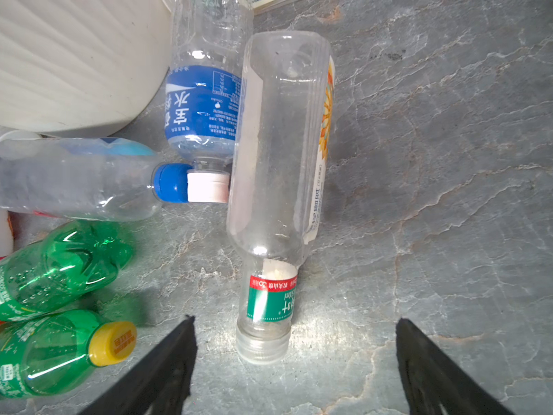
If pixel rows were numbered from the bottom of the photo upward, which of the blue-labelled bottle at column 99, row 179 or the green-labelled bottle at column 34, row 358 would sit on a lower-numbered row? The green-labelled bottle.
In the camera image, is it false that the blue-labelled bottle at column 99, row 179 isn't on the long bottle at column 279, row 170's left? Yes.
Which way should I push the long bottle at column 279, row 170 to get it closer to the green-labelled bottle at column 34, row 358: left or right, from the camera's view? Left.
